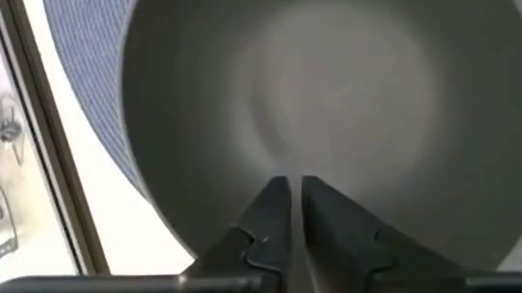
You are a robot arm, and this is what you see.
Input: Lateral offset, tool tip to the bowl @ [349, 82]? (in centimeters) Roughly is fine. Digits only. Positive means right.
Output: 3
Input: Measured only along the gripper's pointing direction, how far away from the fingertips is the bowl @ [349, 82]? (in centimeters) Roughly is fine. Digits only.
Output: 7
Input: Which vertical way does the arm shift, in its camera's picture, to aim straight at the bowl @ [349, 82]?
Output: up
